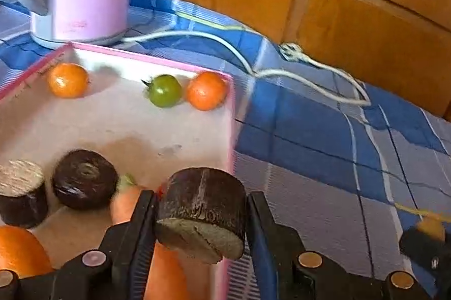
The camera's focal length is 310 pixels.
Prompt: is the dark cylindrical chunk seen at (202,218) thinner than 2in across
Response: Yes.

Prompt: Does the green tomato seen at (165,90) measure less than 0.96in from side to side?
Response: No.

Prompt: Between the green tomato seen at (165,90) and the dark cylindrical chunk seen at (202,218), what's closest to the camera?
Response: The dark cylindrical chunk is closer to the camera.

